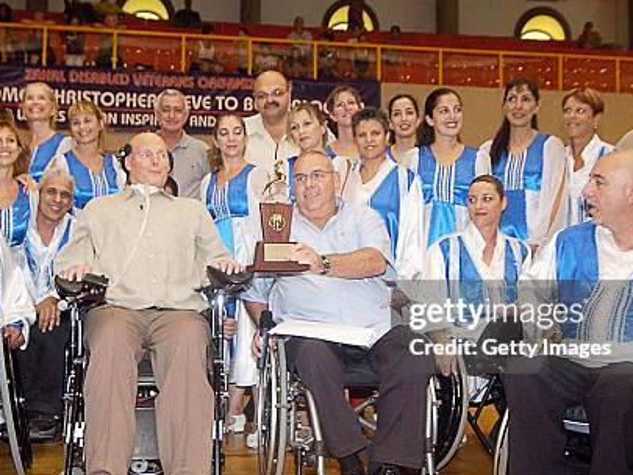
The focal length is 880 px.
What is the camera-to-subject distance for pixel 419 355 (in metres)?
2.69

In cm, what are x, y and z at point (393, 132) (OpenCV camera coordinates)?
(37, -51, 422)

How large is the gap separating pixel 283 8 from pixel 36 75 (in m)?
5.33

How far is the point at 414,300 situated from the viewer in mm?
3183

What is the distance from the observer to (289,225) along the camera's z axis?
294 cm

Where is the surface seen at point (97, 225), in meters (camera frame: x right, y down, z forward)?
(-0.75, -0.04, 3.00)

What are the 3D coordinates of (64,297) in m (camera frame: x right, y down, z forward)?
(-0.76, 0.18, 2.67)

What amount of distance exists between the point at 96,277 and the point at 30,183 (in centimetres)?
123

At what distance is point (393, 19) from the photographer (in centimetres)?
1378

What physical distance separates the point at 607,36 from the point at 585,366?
42.2 feet

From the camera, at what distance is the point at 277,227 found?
291cm

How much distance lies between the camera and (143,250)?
2966 mm

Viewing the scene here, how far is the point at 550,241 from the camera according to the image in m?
2.71

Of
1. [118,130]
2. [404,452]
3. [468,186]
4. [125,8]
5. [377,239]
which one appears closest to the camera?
[404,452]

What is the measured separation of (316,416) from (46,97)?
245 centimetres

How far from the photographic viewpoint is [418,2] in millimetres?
13876

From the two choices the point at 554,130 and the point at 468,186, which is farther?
the point at 554,130

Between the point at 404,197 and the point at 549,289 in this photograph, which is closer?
the point at 549,289

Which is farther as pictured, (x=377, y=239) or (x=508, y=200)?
(x=508, y=200)

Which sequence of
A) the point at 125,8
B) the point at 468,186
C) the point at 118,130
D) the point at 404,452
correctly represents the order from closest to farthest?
1. the point at 404,452
2. the point at 468,186
3. the point at 118,130
4. the point at 125,8

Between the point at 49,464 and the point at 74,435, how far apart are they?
3.30 feet

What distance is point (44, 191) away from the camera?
3.65 metres

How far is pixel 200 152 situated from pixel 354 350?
1.91 meters
